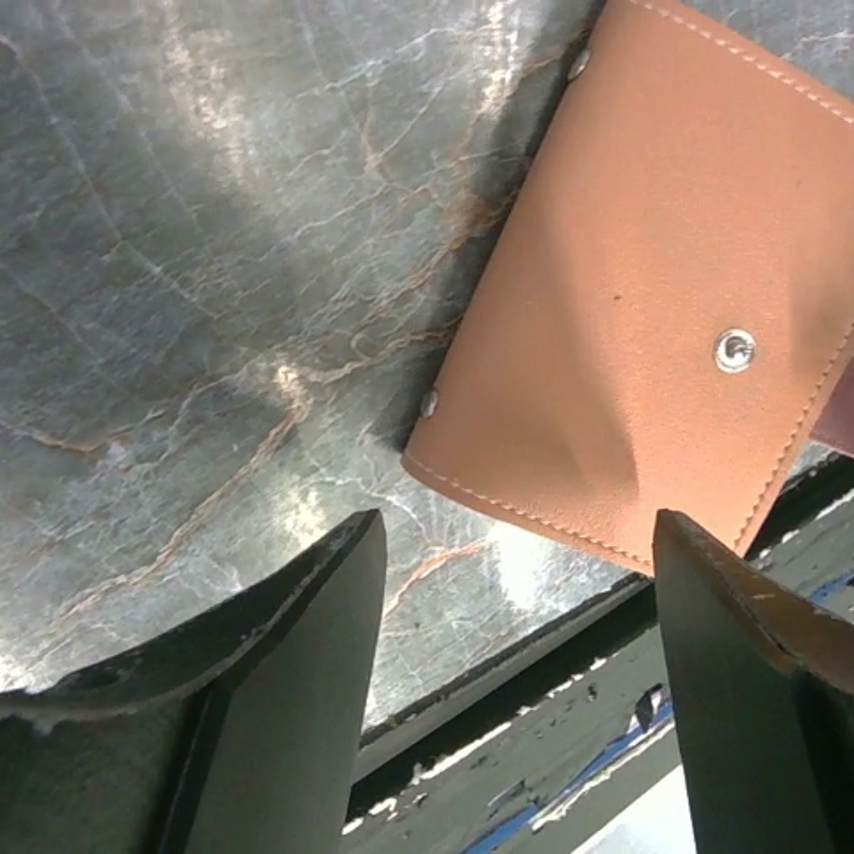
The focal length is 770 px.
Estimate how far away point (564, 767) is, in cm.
29.2
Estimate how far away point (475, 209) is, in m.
0.15
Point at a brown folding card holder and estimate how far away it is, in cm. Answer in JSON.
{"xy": [723, 212], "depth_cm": 15.0}
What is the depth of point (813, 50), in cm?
19.4
